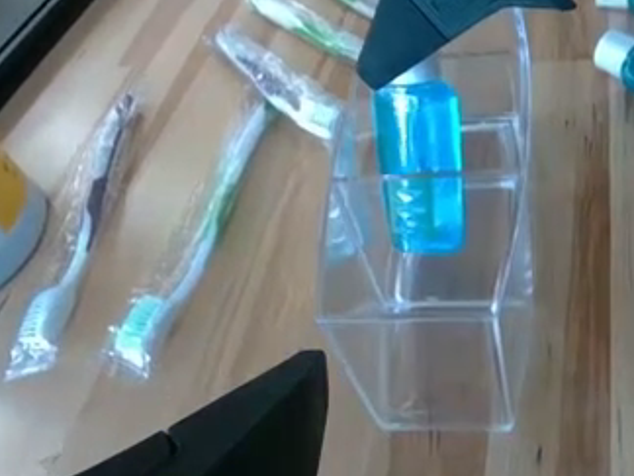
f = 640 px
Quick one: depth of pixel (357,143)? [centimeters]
36.3 cm
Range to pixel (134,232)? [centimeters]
37.1 cm
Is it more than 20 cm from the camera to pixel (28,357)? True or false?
true
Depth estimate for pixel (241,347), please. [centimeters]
29.4 cm
